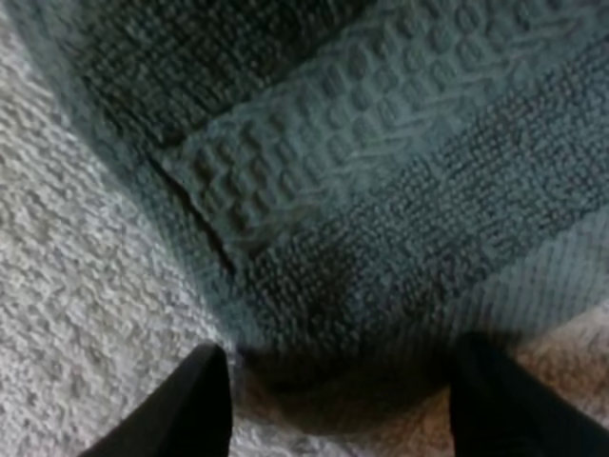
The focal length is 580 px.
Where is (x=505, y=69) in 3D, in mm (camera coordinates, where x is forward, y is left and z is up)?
(102, -33, 29)

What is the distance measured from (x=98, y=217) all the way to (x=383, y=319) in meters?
0.056

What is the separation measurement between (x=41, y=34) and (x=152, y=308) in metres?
0.051

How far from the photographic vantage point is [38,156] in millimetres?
102

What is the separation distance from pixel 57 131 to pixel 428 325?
7.6cm

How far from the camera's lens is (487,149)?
105 mm

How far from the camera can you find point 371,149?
0.104m

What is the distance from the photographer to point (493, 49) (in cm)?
10.1

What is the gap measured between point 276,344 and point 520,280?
0.048 m

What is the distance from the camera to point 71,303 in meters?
0.108

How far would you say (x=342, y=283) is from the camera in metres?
0.110

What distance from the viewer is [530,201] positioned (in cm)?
10.7

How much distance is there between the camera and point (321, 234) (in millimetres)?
108

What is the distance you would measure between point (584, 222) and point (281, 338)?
0.200 ft

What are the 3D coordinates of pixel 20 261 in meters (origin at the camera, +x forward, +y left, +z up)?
(0.106, 0.054, -0.004)

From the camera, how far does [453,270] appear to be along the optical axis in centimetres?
11.0

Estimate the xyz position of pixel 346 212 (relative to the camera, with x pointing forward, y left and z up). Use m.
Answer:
(0.107, -0.006, 0.005)

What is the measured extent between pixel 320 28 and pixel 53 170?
53 mm
